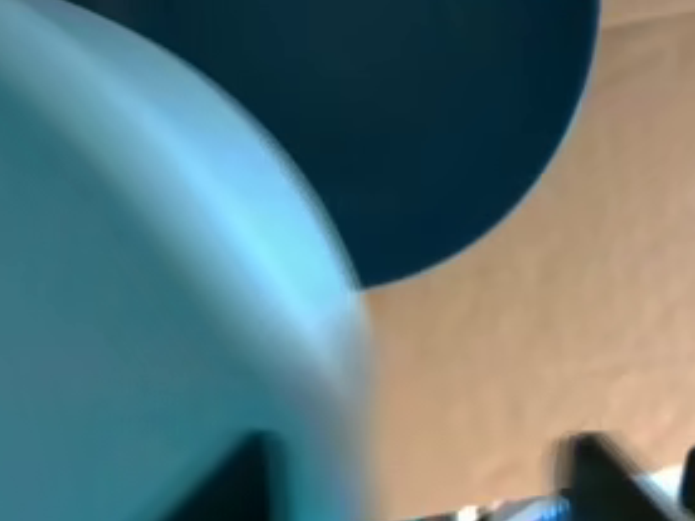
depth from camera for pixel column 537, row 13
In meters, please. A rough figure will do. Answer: About 0.25 m
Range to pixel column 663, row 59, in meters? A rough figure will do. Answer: About 0.60 m
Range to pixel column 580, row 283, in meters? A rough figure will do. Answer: About 0.68 m
